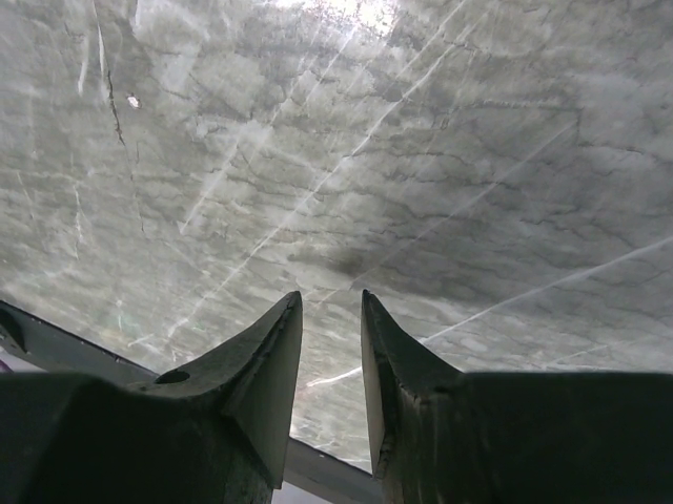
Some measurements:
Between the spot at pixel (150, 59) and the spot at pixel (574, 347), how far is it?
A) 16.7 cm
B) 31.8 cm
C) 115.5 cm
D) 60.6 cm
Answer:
A)
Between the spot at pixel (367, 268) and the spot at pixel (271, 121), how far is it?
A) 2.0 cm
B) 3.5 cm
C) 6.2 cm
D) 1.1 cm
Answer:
C)
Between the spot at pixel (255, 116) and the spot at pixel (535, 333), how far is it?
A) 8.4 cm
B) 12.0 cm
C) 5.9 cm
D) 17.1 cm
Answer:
B)
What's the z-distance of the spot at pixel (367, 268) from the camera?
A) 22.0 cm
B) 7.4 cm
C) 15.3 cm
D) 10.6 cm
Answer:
C)
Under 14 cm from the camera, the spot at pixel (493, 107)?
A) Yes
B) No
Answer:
A)
